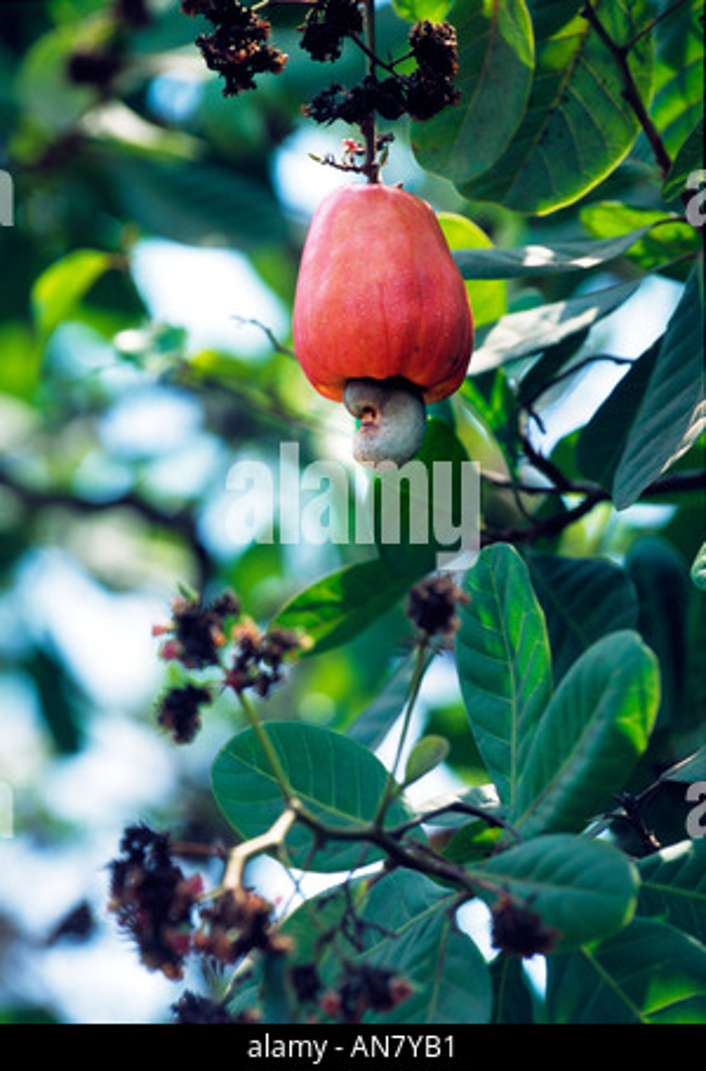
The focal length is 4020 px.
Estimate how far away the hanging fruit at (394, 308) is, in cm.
123.9
